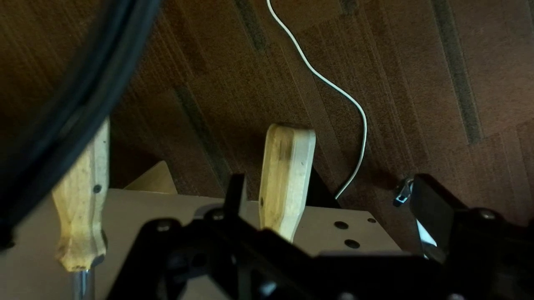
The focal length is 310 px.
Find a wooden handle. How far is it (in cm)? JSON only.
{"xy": [290, 141], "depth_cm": 21.1}
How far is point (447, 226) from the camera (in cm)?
12.8
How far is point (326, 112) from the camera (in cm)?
107.9
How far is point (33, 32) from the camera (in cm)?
93.6
